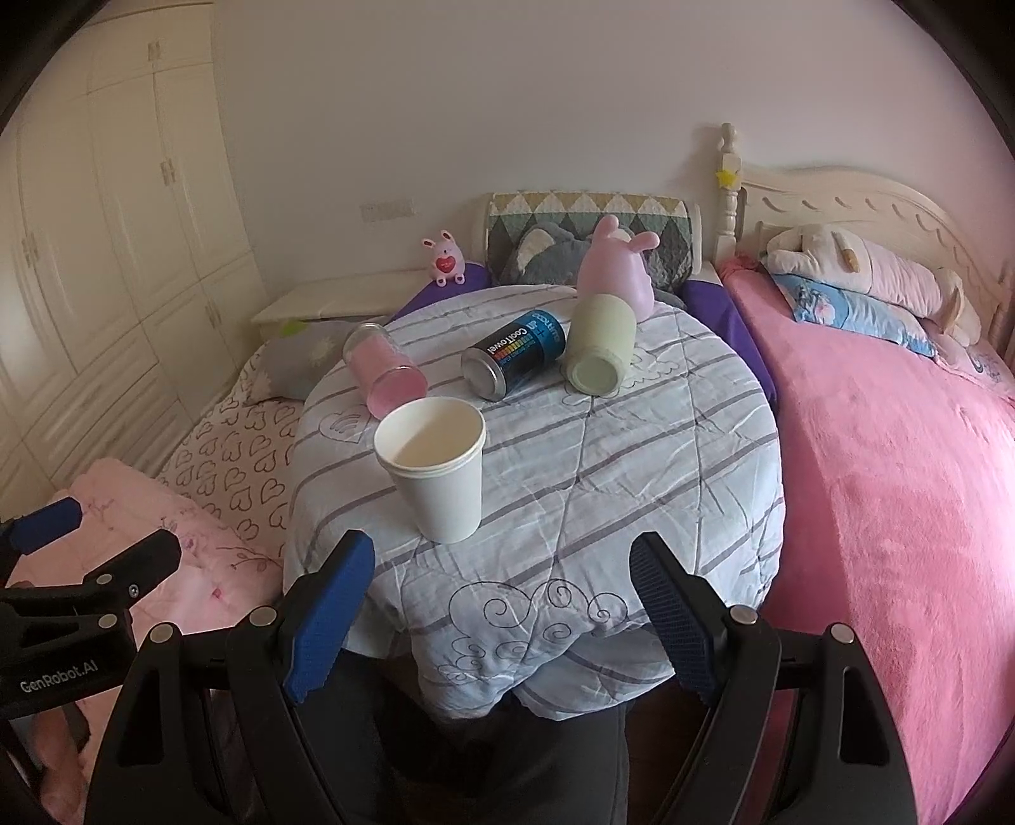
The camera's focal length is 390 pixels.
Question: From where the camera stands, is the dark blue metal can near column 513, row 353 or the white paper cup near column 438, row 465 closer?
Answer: The white paper cup.

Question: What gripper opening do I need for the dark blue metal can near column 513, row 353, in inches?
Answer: 2.3 inches.

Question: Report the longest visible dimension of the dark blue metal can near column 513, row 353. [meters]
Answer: 0.124 meters.

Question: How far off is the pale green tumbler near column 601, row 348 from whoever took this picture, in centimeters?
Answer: 36.3 centimeters.

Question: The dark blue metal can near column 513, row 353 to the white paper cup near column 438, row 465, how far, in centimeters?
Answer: 19.6 centimeters.

